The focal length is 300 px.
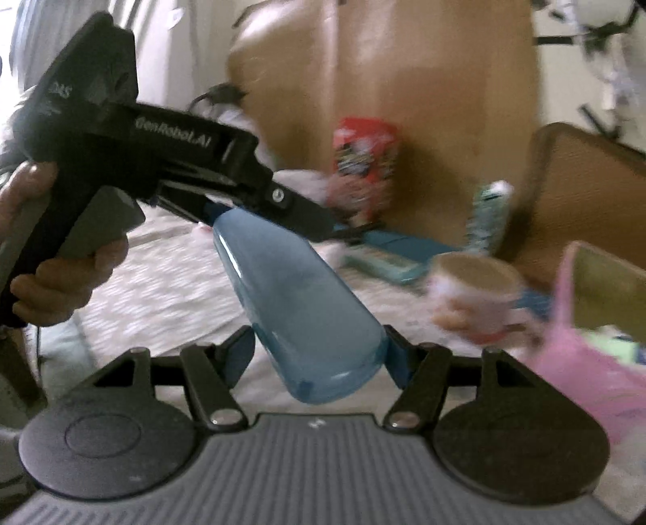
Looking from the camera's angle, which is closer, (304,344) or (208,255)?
(304,344)

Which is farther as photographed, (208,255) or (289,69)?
(289,69)

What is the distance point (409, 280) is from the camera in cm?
31.0

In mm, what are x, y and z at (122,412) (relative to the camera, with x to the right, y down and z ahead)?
(-43, 34, 50)

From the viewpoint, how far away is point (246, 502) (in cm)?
3.5

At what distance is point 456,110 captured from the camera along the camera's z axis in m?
0.430

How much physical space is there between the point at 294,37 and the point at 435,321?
666 millimetres

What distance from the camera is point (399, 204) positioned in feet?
1.798

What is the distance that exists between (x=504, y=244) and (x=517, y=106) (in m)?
0.238

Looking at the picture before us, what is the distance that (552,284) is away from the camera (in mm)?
336

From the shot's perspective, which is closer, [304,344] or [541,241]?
[304,344]

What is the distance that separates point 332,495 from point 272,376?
0.523 feet

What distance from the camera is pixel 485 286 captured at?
210mm

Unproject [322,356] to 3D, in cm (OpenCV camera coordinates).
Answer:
(0.3, 3.4, 10.1)

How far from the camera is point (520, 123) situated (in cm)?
36.9

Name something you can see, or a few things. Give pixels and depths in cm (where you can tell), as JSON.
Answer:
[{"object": "round tub", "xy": [477, 293], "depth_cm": 20.3}, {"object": "blue case", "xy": [299, 299]}, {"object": "desk", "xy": [170, 267], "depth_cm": 31.3}]

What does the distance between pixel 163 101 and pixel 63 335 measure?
766 millimetres

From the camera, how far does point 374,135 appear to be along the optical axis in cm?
43.8
